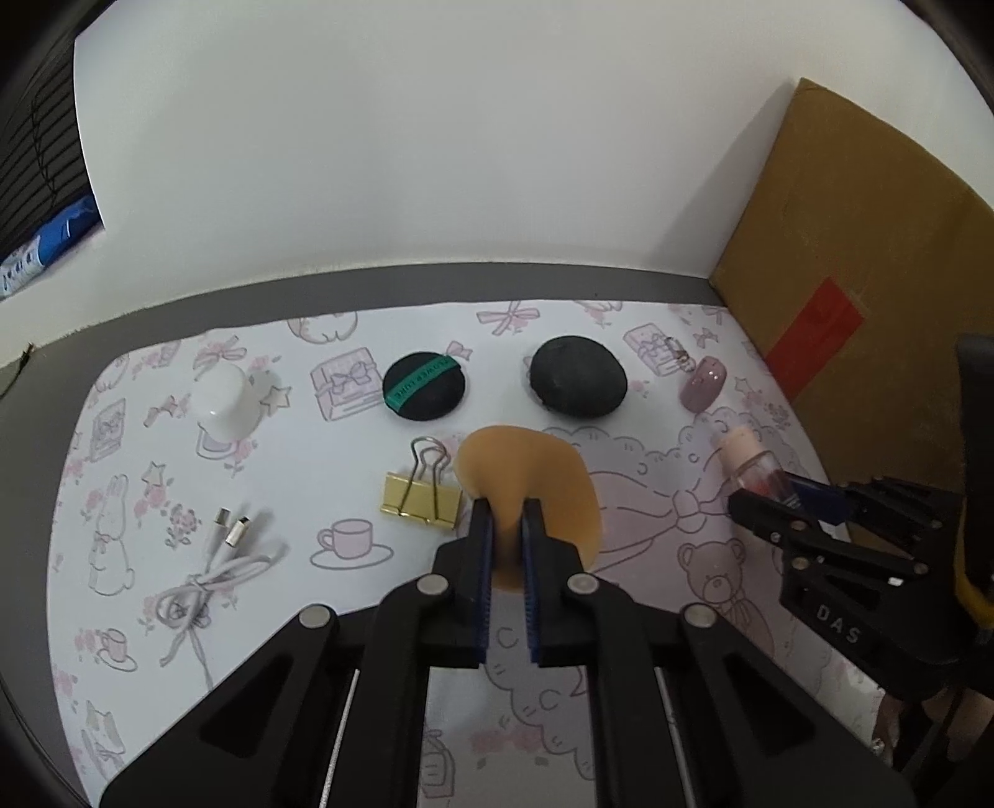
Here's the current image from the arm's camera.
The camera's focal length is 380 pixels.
(1) Is it true that the tan makeup sponge is closer to the camera than the black puff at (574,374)?
Solution: yes
(2) Assuming the black puff and the tan makeup sponge were identical in real size, which would cover more pixels, the tan makeup sponge or the black puff?
Solution: the tan makeup sponge
